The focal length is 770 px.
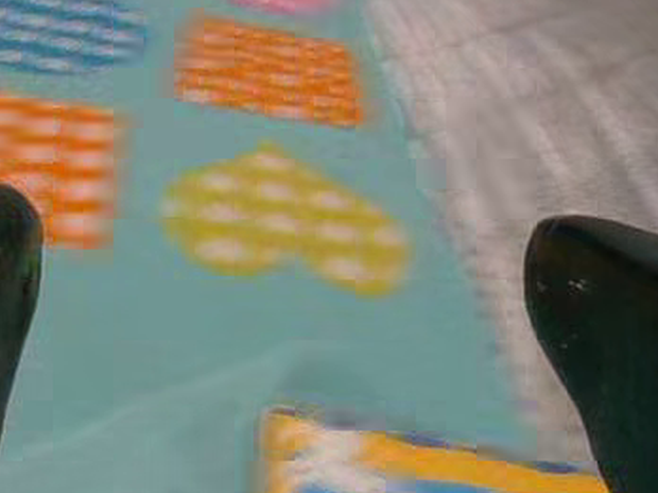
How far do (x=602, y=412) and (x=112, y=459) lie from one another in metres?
0.20

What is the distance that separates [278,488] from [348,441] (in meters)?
0.04

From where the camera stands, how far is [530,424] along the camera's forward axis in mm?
347

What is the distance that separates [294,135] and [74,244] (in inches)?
6.97

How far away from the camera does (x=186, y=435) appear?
276mm

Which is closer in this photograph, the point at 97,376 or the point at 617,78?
the point at 97,376

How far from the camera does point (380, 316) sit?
0.37 m

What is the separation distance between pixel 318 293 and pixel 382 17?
1.264 feet

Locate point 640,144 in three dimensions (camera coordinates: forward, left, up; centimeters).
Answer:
(61.4, -23.6, 7.9)

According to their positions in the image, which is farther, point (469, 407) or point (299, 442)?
point (469, 407)

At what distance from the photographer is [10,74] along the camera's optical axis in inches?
17.38

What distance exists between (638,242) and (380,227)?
0.34 metres

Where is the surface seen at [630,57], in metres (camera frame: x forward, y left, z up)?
(0.773, -0.291, 0.185)

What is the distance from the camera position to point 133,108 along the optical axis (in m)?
0.45

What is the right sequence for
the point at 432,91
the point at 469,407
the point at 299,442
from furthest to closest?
the point at 432,91 → the point at 469,407 → the point at 299,442

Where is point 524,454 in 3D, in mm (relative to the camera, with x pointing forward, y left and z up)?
(328, -78, -83)

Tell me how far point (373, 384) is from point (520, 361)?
85 millimetres

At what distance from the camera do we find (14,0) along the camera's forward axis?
51.3 cm

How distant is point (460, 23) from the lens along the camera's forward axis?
71.5 cm

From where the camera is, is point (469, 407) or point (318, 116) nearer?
point (469, 407)

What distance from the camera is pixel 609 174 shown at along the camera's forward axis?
558 millimetres

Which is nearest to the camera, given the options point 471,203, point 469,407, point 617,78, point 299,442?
point 299,442

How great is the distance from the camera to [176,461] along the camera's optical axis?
266 mm
